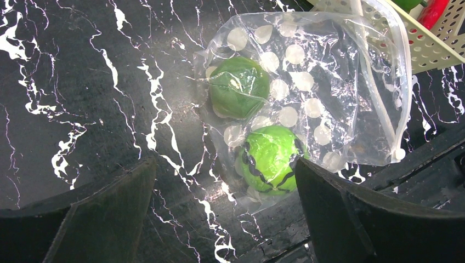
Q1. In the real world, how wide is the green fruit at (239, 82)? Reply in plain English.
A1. 6.9 cm

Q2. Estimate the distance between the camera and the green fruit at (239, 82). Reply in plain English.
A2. Estimated at 26.1 cm.

